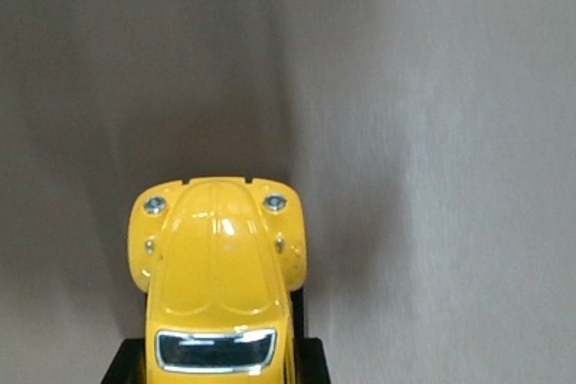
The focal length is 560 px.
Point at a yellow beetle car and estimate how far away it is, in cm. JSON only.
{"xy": [216, 245], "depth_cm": 13.3}
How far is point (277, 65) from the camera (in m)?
0.148
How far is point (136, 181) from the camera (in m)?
0.156
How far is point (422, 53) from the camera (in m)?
0.146
